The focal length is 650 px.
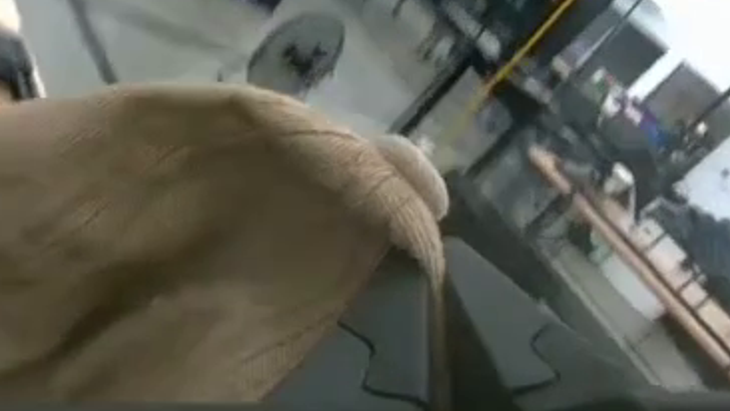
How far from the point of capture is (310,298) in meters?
0.111

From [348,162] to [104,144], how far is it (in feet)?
0.143

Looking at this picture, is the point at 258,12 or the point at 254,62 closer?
the point at 254,62

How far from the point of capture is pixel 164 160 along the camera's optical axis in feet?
0.372

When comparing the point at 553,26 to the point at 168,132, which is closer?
the point at 168,132

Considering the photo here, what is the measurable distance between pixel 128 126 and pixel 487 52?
2.691 metres

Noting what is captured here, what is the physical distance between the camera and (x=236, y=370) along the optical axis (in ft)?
0.371

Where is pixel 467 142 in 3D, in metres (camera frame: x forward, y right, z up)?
(3.372, 0.538, 0.333)

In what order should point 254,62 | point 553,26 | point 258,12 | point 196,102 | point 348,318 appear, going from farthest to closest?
point 258,12 > point 254,62 > point 553,26 > point 196,102 > point 348,318

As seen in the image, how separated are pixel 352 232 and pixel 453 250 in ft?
0.056

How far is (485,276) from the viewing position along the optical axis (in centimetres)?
9.0

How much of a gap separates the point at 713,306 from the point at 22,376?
2.715m

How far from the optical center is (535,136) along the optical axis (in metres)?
2.808

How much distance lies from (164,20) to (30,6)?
0.765 m

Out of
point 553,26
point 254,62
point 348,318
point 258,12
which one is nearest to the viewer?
point 348,318

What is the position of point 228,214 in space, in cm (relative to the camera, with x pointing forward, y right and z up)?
(11.3, -2.4, -0.1)

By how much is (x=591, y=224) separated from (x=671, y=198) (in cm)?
43.8

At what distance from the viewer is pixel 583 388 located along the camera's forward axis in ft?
0.202

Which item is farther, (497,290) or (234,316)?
(234,316)

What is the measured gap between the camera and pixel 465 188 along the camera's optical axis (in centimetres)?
252.3

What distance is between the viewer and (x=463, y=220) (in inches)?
94.71

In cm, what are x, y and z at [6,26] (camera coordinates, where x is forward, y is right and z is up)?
(69.0, -39.3, 19.6)

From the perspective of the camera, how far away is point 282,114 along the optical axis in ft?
0.365
